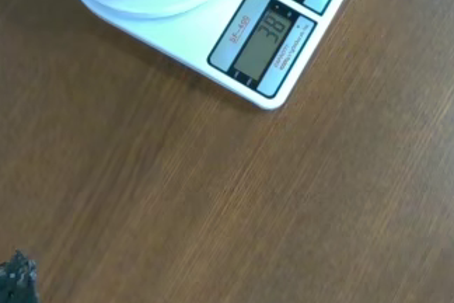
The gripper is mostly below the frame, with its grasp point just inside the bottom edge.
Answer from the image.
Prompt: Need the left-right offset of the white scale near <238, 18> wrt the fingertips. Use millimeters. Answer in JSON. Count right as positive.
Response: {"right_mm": -10}

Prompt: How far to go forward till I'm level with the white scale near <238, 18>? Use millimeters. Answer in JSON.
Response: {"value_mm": 263}

